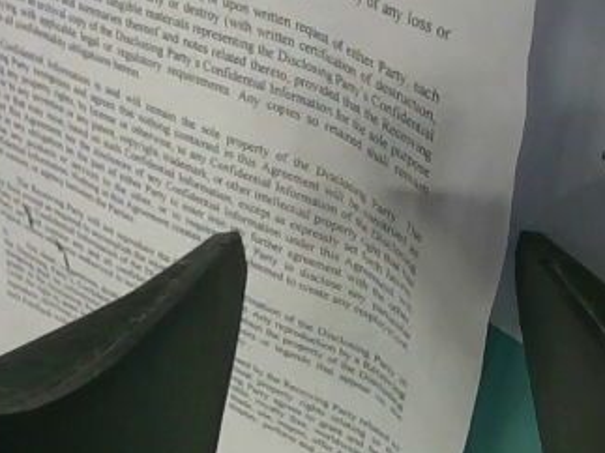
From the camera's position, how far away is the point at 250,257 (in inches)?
8.43

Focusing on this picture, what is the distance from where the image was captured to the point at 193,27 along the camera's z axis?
0.615 feet

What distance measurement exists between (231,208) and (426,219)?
0.066m

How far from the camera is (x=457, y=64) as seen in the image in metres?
0.140

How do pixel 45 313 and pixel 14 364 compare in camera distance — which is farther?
pixel 45 313

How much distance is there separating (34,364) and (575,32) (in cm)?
9.7

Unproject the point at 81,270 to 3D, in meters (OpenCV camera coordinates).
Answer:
(-0.080, 0.015, 0.288)

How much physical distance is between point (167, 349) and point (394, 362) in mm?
99

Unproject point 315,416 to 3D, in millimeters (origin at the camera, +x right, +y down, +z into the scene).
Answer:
(5, 56, 228)

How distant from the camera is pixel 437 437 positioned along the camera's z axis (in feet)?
0.635

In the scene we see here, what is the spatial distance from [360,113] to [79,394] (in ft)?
0.326

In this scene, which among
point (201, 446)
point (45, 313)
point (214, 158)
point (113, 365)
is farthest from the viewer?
point (45, 313)

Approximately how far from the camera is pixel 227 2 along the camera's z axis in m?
0.175

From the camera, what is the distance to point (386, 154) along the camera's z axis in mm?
163

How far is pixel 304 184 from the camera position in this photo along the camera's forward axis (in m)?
0.185

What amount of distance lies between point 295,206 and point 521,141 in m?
0.070

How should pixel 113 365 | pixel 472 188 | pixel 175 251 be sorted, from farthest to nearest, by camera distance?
1. pixel 175 251
2. pixel 472 188
3. pixel 113 365

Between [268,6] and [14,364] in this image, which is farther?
[268,6]

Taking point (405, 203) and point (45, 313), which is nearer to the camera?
point (405, 203)

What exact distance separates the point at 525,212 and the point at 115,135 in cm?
13.7

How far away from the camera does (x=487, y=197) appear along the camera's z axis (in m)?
0.149

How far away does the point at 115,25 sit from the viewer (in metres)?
0.209

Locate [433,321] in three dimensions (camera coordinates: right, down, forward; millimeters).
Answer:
(32, 22, 176)
